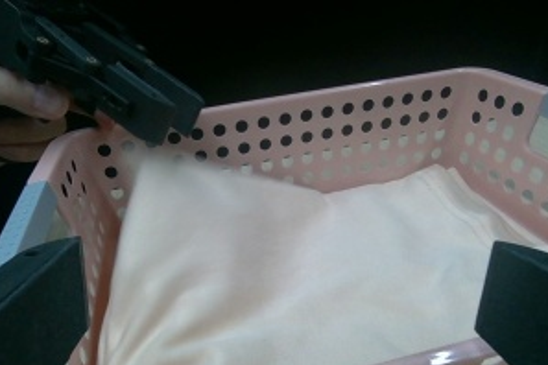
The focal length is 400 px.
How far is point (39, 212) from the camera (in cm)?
18.1
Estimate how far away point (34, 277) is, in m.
0.063
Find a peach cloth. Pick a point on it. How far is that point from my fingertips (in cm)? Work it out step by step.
Where the fingertips would meet: pixel (272, 244), depth ~ 11.2 cm
Peach cloth: pixel (286, 284), depth ~ 23.9 cm
Forward = object depth - fingertip depth = 23.9 - 11.2 = 12.7 cm
Right of the fingertips ~ 1.8 cm
Down from the fingertips ~ 3.1 cm
Straight-line distance = sqrt(forward**2 + right**2 + down**2) = sqrt(12.7**2 + 1.8**2 + 3.1**2) = 13.2 cm
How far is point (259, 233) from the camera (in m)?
0.268
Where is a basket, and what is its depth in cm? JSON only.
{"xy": [334, 139], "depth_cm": 28.7}
